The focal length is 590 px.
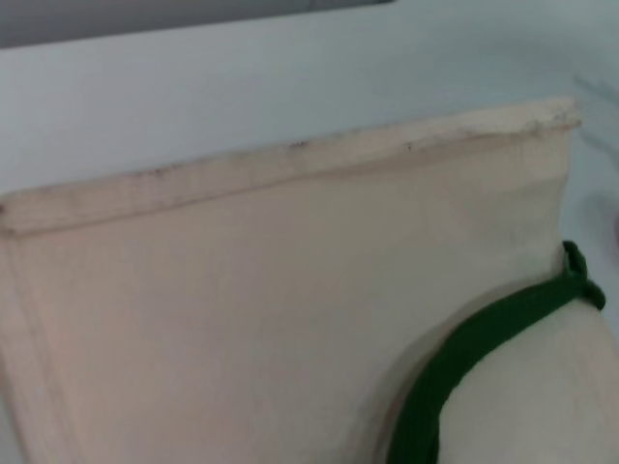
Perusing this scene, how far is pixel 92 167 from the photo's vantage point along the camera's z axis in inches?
9.59

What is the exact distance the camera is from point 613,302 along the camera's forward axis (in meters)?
0.343

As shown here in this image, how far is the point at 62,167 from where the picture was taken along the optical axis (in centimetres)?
23.9
